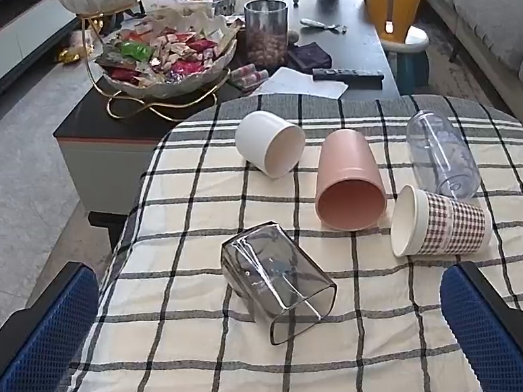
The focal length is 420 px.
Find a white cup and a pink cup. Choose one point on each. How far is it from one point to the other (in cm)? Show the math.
White cup: at (268, 142), depth ≈ 46.9 cm
Pink cup: at (350, 193), depth ≈ 43.2 cm
Difference in the image plane ≈ 10.3 cm
Depth difference = 46.9 - 43.2 = 3.7 cm
Total distance = sqrt(difference in the image plane^2 + depth difference^2) = sqrt(10.3^2 + 3.7^2) = 10.9 cm
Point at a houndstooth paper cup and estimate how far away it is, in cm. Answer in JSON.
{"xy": [429, 224], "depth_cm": 36.5}
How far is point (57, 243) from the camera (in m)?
1.047
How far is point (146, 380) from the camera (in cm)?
29.9
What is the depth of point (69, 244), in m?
1.045
